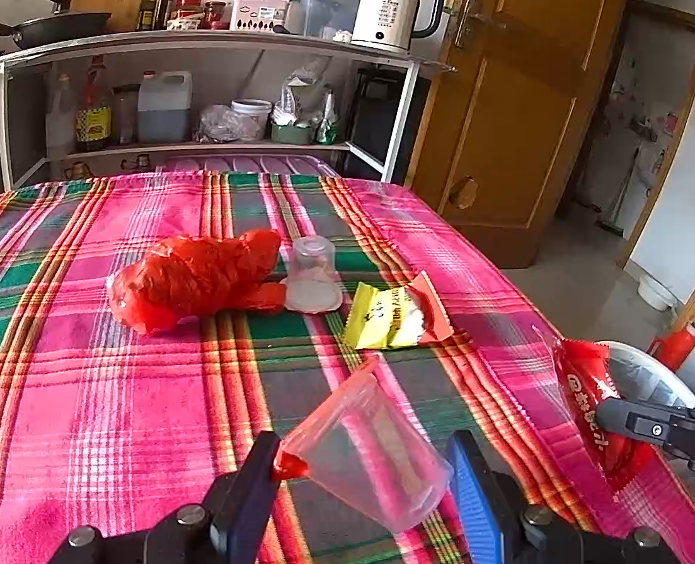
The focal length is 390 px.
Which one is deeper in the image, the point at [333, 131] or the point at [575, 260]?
the point at [575, 260]
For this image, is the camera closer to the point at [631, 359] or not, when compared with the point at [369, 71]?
yep
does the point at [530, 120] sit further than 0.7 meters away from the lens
yep
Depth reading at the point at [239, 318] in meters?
roughly 0.238 meters
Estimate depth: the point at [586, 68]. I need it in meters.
roughly 1.137 meters
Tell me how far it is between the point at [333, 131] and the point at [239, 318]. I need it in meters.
roughly 1.105 meters
